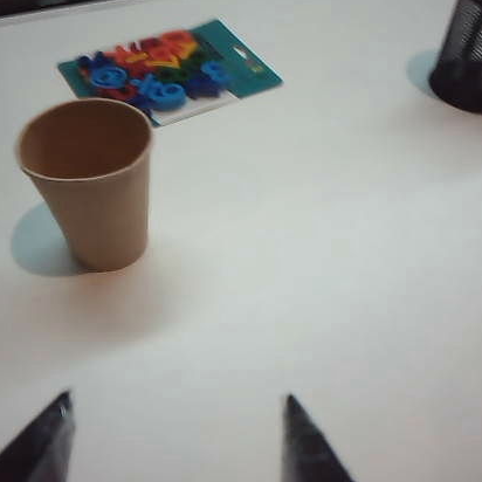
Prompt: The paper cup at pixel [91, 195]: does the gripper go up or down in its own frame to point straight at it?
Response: down

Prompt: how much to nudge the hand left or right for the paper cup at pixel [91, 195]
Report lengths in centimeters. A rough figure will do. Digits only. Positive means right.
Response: -7

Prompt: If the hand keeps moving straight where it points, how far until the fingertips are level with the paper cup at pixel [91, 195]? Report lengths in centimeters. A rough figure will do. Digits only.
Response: 19

